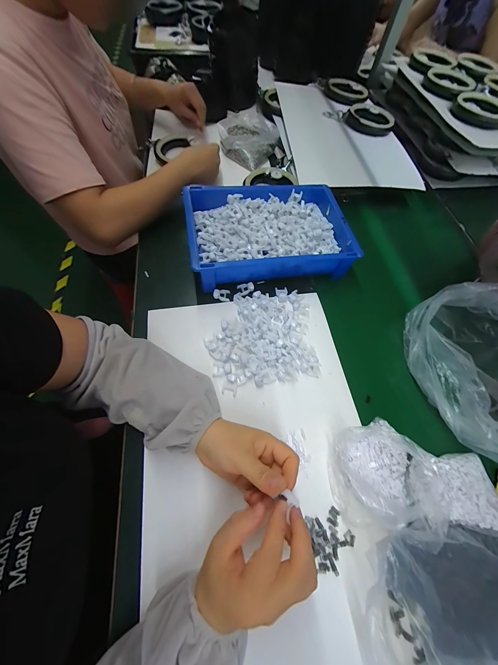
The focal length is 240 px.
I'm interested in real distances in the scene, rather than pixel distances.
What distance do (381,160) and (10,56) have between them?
0.80 meters

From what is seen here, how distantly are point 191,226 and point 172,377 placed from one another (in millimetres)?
241

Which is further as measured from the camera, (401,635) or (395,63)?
(395,63)

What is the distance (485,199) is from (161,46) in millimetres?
1034

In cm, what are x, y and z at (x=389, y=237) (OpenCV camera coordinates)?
(38.9, -26.5, 68.1)

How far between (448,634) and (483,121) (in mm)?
947

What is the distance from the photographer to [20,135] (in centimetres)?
36.6

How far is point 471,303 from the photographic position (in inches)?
15.58

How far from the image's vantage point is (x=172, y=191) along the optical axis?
50.9cm

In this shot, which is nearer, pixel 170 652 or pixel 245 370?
pixel 170 652

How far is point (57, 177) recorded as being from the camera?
38.8cm

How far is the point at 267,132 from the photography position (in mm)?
606

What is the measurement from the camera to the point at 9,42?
33.7cm

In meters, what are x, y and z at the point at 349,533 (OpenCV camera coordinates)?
(0.124, 0.247, 0.302)

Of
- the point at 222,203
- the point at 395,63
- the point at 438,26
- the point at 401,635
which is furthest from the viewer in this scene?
the point at 438,26

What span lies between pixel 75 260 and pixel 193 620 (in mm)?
1701

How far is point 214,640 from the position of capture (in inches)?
8.30

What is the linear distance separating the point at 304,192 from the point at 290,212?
0.211 feet

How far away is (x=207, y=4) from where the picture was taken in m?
0.81

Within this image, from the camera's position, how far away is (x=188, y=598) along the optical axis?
0.23 m

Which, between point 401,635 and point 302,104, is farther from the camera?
point 302,104

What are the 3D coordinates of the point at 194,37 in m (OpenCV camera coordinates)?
(-0.170, -0.910, 0.754)

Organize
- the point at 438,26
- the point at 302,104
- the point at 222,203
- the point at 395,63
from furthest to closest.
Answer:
1. the point at 438,26
2. the point at 395,63
3. the point at 302,104
4. the point at 222,203
